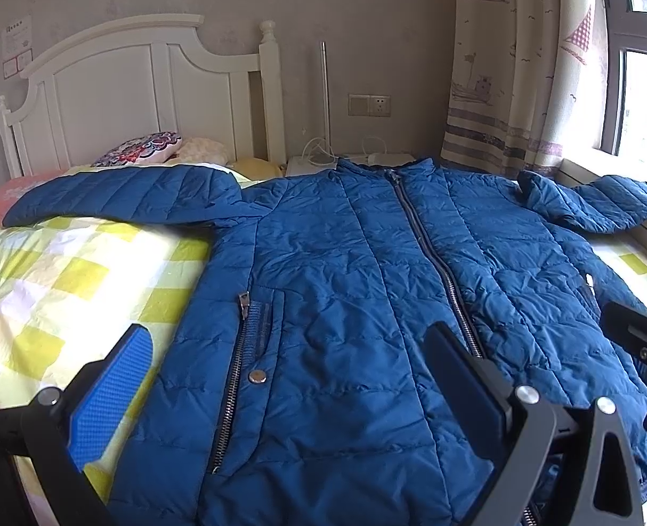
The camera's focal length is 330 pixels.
**Question:** Estimate how far from the lens point <334, 225> is. Use centimeters.
**Answer:** Estimated at 43.4 centimetres.

**Question:** Which is farther from the spot the photo was taken from, point <131, 74> or point <251, 498>?
**Answer:** Point <131, 74>, by depth.

**Question:** Would you say point <317, 53> or point <131, 239> is farther from the camera?
**Answer:** The farther one is point <317, 53>.

**Question:** Who's closer to the camera, point <62, 283> or point <243, 21>?
**Answer:** Point <62, 283>, it seems.

**Question:** Roughly how far is point <131, 239> from point <131, 74> in the actual scene, in centimeters?
**Answer:** I'd say 110.1 centimetres.

**Question:** how far apart point <251, 498> and point <334, 225>
Use centimeters.
**Answer:** That's roughly 34.5 centimetres.

**Question:** I want to know how far point <243, 21> is from point <62, 283>. Use centimeters.
**Answer:** 118.1 centimetres or so.

